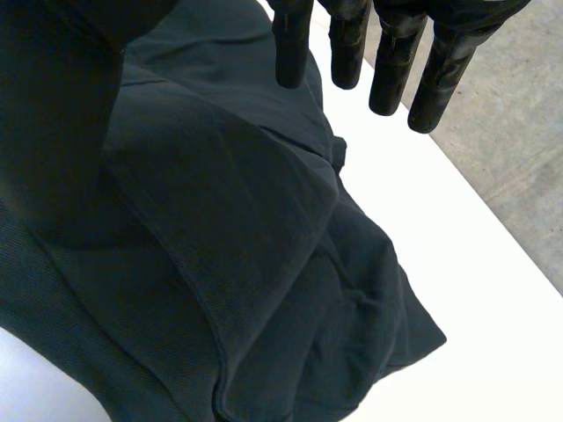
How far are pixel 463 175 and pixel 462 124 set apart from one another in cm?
10.7

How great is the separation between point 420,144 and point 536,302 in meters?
0.340

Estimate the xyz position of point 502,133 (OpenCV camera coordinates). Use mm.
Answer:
(429, -143, 657)

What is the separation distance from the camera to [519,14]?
0.638 meters

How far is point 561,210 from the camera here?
586mm

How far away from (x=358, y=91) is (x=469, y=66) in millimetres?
234

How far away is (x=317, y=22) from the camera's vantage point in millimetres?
854

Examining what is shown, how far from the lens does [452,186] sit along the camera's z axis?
0.642m

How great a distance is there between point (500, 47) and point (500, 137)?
0.569ft

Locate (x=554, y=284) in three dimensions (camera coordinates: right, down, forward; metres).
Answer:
(0.475, 0.131, 0.590)

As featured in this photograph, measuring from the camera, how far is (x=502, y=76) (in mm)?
657

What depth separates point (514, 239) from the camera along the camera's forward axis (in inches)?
24.48

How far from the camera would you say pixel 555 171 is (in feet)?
1.945

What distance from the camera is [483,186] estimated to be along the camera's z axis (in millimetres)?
681

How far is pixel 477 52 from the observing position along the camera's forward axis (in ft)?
2.273

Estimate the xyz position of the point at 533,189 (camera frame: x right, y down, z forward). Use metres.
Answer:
(0.459, -0.034, 0.617)
